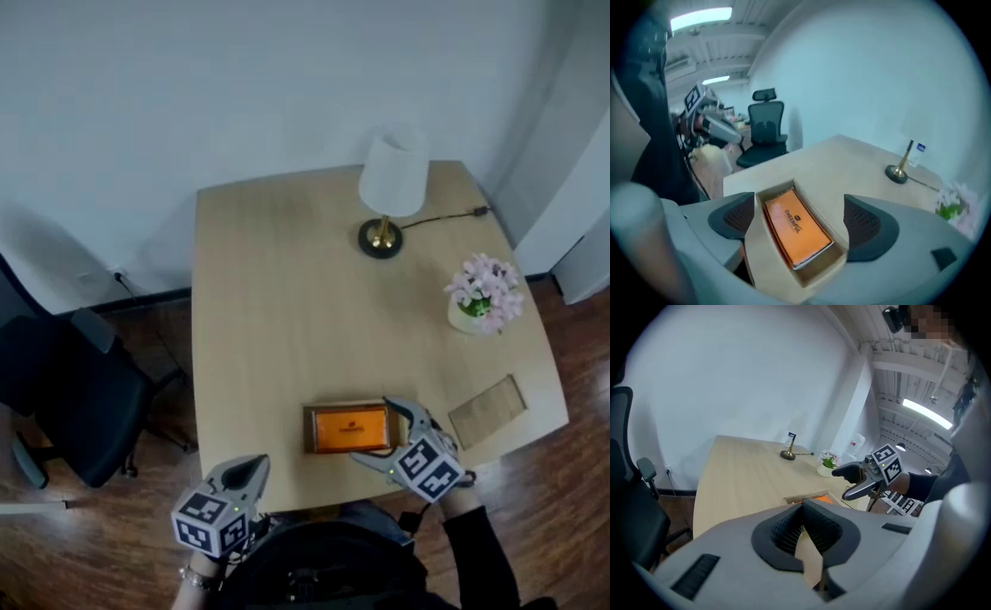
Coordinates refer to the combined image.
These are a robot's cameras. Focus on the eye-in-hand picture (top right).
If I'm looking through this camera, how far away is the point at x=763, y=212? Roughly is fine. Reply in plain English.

Roughly 17 cm.

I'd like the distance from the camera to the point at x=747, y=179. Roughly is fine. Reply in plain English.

About 35 cm.

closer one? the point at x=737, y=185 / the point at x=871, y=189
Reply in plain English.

I'd say the point at x=871, y=189.

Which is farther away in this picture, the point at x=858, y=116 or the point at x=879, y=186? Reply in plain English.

That would be the point at x=858, y=116.

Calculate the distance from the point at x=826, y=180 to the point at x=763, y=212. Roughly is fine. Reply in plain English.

Around 25 cm.

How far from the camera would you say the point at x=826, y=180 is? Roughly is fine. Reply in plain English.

It's roughly 34 cm from the lens.

